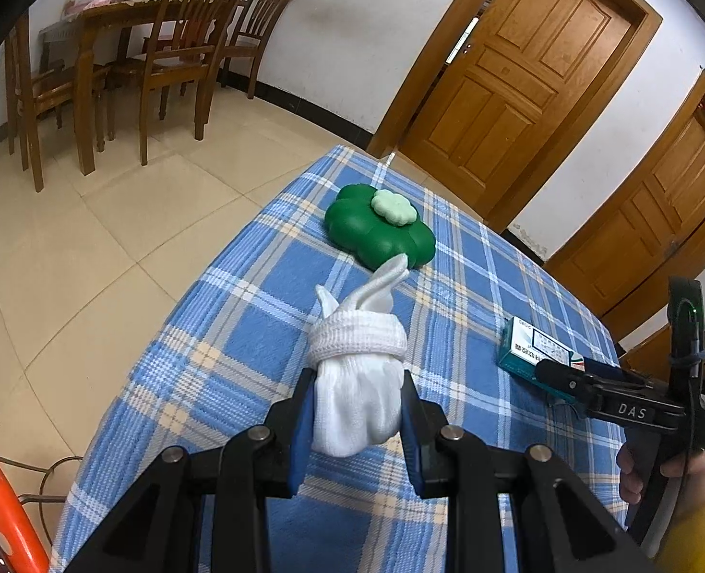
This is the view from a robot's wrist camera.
From this vantage point, how far off is the surface at (226, 96) in mm?
1655
What's the z-distance of the surface at (142, 279) from the camera in mm?
716
If I'm looking through this camera, how far away is the surface at (180, 153) in mm?
1109
What is the distance between the camera and the surface at (456, 386) in mm?
185
